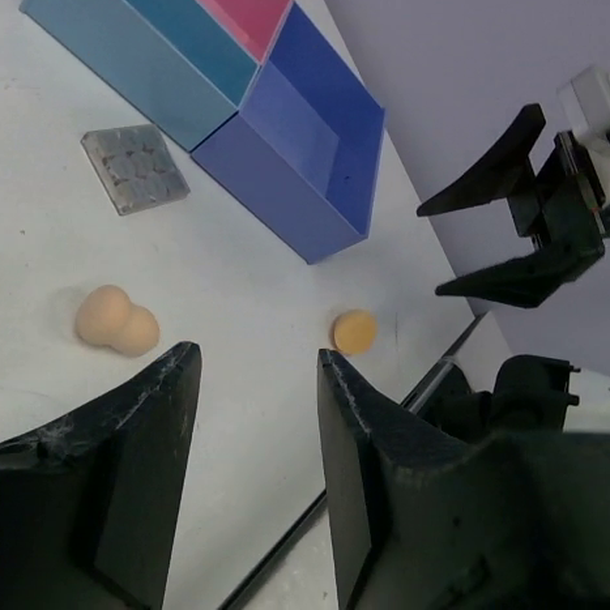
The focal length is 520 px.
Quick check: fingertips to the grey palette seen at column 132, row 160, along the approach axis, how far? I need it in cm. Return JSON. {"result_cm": 25.5}
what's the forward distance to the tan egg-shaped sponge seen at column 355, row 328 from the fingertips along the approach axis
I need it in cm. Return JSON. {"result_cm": 22.4}
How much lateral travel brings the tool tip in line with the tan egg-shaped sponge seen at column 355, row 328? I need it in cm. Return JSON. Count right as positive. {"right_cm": 8.4}
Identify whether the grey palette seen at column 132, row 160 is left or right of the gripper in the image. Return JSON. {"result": "left"}
